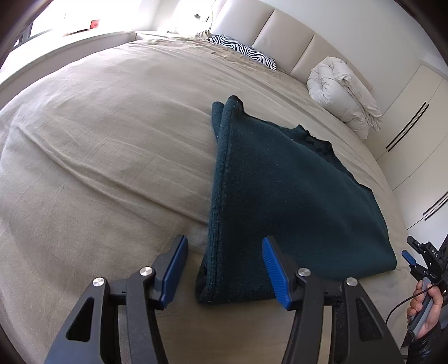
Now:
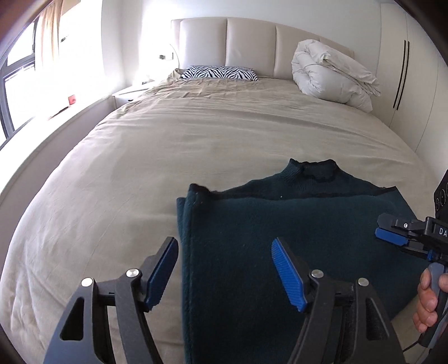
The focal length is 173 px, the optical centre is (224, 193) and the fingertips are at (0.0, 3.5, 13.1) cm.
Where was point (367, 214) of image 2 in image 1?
[351, 191]
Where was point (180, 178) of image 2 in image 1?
[210, 96]
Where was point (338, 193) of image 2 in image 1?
[330, 164]
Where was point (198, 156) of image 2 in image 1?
[226, 91]
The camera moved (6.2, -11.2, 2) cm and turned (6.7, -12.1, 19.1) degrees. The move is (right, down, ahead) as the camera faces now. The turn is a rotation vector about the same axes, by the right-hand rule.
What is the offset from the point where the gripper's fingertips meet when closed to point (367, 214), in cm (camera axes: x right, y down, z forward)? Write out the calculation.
Same point in image 1: (351, 191)
Lens distortion: too large to triangulate
Estimated depth ≈ 21.3 cm
Right of the camera ≈ 24.0 cm
Down from the camera ≈ 3.6 cm
From the fingertips = (right, down, depth) − fingertips = (24.0, 3.6, 21.3) − (0.0, 3.5, 13.1) = (24.0, 0.1, 8.2) cm
Between the fingers? no
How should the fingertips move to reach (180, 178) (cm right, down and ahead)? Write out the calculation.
Same point in image 1: (210, 96)
Lens distortion: too large to triangulate
Estimated depth ≈ 28.6 cm
Right of the camera ≈ -7.5 cm
Down from the camera ≈ -2.5 cm
From the fingertips = (right, down, depth) − fingertips = (-7.5, -2.5, 28.6) − (0.0, 3.5, 13.1) = (-7.5, -6.0, 15.5) cm
Between the fingers? no
